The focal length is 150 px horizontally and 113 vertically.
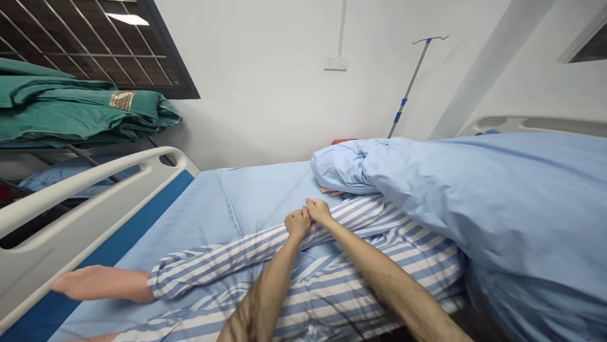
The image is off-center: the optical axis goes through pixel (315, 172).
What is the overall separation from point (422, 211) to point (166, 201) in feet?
3.057

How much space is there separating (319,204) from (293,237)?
13.1 cm

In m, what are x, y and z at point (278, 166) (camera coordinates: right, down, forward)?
(-0.242, -0.049, 0.970)

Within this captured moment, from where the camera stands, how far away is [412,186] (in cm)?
37.1

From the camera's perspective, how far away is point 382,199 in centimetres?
53.9

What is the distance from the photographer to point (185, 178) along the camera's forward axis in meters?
0.774

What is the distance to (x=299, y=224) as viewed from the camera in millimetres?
409

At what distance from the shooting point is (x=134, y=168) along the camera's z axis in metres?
0.572

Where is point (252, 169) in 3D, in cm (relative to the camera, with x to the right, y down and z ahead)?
(-38.8, -1.5, 91.3)

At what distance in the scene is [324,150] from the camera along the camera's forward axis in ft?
2.195

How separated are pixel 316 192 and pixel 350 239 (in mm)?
411

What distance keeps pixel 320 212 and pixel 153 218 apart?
650mm

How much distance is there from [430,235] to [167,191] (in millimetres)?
985

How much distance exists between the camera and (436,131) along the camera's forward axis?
3.914 ft

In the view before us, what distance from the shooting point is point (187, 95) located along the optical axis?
3.274ft

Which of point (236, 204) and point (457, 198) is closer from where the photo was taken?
point (457, 198)

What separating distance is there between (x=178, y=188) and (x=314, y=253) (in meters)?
0.744

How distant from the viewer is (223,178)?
2.669ft

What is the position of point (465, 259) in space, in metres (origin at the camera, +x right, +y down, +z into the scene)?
(0.370, 0.284, 0.362)

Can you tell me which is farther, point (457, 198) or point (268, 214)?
point (268, 214)
